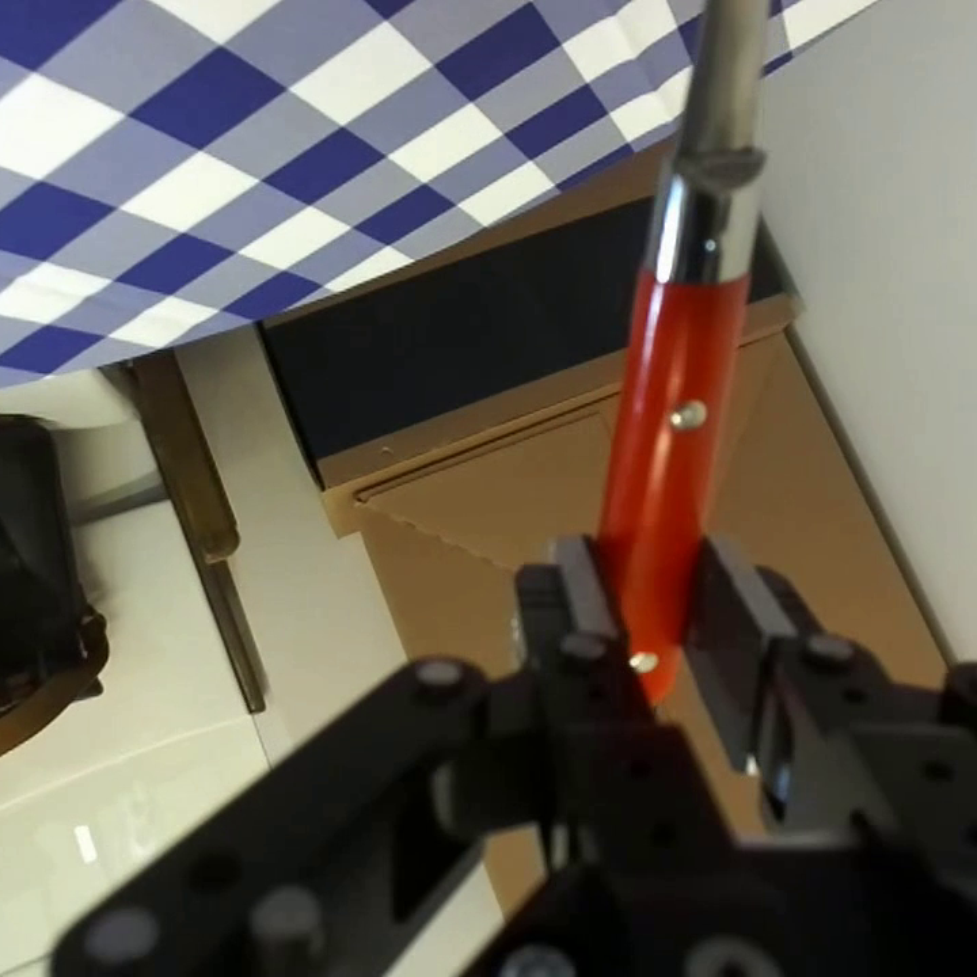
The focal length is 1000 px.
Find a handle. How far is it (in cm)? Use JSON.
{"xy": [691, 316], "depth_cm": 13.1}
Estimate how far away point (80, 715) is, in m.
1.30
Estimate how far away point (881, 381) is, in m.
0.97
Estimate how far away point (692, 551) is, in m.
0.15
